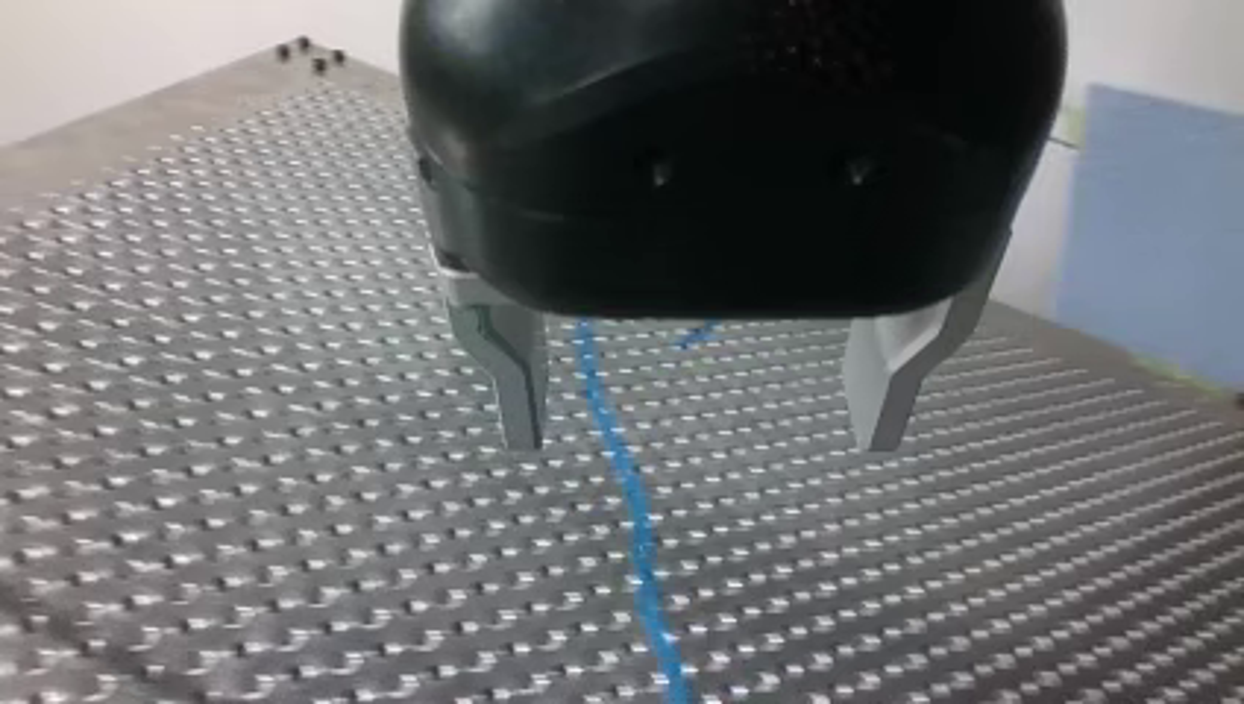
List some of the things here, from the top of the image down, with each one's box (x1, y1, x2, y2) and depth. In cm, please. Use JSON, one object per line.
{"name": "blue panel", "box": [1056, 88, 1244, 387], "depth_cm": 90.6}
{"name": "blue string", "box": [575, 320, 692, 704], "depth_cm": 38.1}

